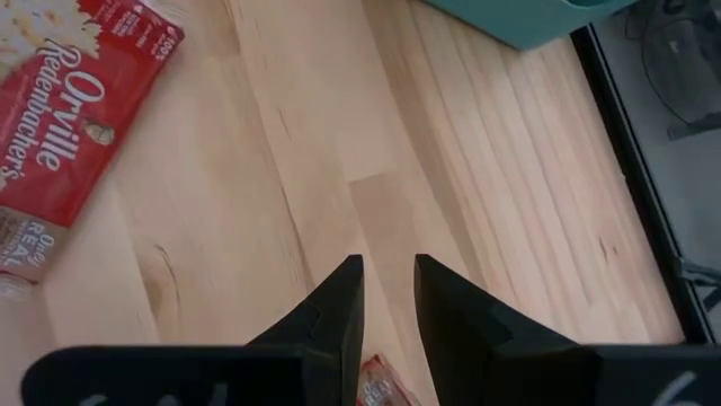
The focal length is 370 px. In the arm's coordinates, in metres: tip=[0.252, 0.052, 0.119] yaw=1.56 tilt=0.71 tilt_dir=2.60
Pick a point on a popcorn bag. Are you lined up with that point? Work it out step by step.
Popcorn bag: at (86, 49)
Going straight down, the gripper lands at: (287, 278)
Gap right in the picture ≈ -0.121 m
Gap up in the picture ≈ 0.120 m
Picture right, in the arm's axes = (cos(yaw), sin(yaw)) = (cos(1.56), sin(1.56)) = (0.011, 1.000)
Picture up, in the arm's axes = (-sin(yaw), cos(yaw)) = (-1.000, 0.011)
Move = gap right · picture right + gap up · picture up = -0.121 · (0.011, 1.000) + 0.120 · (-1.000, 0.011) = (-0.121, -0.120) m
Goal = tip + move = (0.252, 0.052) + (-0.121, -0.120) = (0.131, -0.068) m
Length of the move = √((-0.121)² + (-0.120)²) = 0.170 m
Lined up (within 0.02 m)? 0.170 ≥ 0.02, so no
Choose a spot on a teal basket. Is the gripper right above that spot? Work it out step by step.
Teal basket: at (524, 21)
Going straight down, the gripper lands at: (287, 278)
Gap right in the picture ≈ 0.199 m
Gap up in the picture ≈ 0.232 m
Picture right, in the arm's axes = (cos(yaw), sin(yaw)) = (cos(1.56), sin(1.56)) = (0.011, 1.000)
Picture up, in the arm's axes = (-sin(yaw), cos(yaw)) = (-1.000, 0.011)
Move = gap right · picture right + gap up · picture up = 0.199 · (0.011, 1.000) + 0.232 · (-1.000, 0.011) = (-0.230, 0.202) m
Goal = tip + move = (0.252, 0.052) + (-0.230, 0.202) = (0.022, 0.254) m
Length of the move = √((-0.230)² + 0.202²) = 0.306 m
Lined up (within 0.02 m)? 0.306 ≥ 0.02, so no
